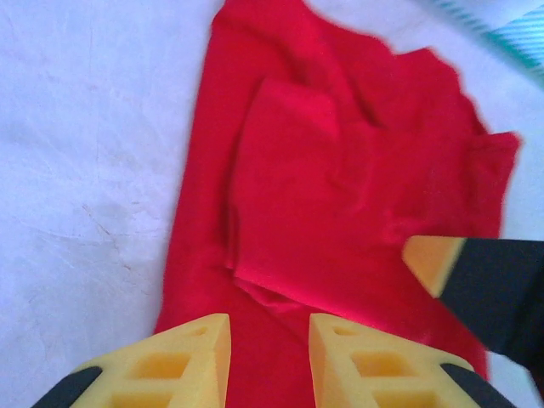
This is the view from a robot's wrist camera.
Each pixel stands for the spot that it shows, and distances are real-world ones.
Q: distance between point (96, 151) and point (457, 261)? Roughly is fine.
185 millimetres
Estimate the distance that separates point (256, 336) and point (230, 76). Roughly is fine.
136 millimetres
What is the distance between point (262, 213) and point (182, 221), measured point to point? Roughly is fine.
41 millimetres
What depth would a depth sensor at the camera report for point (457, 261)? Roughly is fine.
172 millimetres
